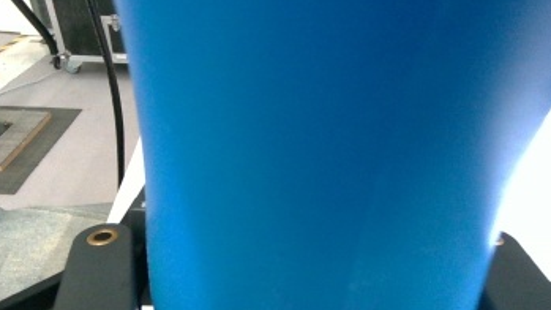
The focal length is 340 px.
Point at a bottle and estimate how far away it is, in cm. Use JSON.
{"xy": [324, 149], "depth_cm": 4.6}
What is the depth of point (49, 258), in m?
0.342
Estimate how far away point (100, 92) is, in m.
1.814
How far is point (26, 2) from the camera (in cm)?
202.2
